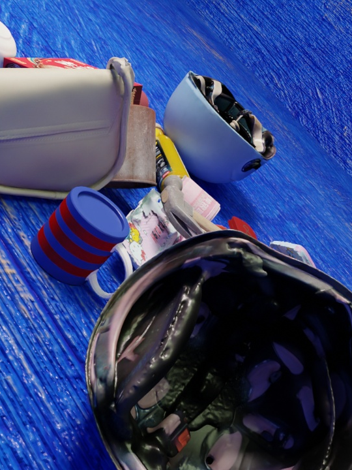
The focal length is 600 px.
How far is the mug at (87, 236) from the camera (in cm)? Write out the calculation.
Opposite edges: (53, 212), (131, 273)
Physical span: about 10.6 cm
Span in pixels = sqrt((131 - 53)^2 + (273 - 212)^2) = 99 px
Depth = focal length * physical span / span in pixels = 600 * 10.6 / 99 = 64.2 cm
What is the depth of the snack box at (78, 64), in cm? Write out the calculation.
Opposite edges: (4, 57), (147, 98)
Physical span: about 22.1 cm
Span in pixels = sqrt((147 - 4)^2 + (98 - 57)^2) = 149 px
Depth = focal length * physical span / span in pixels = 600 * 22.1 / 149 = 89.0 cm
